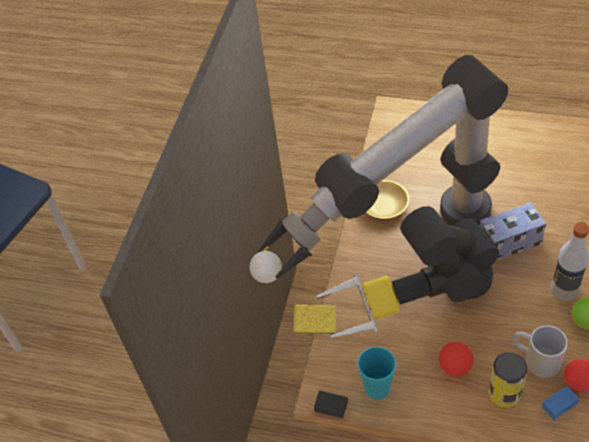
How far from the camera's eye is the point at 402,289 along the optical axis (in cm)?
186.7

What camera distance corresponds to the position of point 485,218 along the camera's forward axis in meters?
2.036

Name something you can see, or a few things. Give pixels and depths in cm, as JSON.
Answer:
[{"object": "bowl", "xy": [389, 201], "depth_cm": 218.9}, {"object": "cup", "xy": [376, 368], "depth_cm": 187.7}]

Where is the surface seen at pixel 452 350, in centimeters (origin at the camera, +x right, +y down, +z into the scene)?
(33.0, 27.0, 185.0)

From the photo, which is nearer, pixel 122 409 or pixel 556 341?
pixel 556 341

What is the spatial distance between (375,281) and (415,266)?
22.2 cm

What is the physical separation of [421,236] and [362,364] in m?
0.294

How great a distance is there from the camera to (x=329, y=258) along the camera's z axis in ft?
10.623

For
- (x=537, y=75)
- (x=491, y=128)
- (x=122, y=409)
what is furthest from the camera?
(x=537, y=75)

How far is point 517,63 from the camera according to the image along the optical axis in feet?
12.377

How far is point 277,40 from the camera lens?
4003 millimetres

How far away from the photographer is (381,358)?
1.848 m

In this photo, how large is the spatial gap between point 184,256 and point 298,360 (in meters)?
1.089

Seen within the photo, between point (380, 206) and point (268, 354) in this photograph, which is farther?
point (268, 354)

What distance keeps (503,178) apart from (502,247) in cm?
25.4

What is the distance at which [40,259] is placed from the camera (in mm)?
3356

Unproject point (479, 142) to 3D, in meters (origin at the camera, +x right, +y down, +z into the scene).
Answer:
(0.401, -0.170, 1.912)

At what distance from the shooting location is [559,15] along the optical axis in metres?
3.934
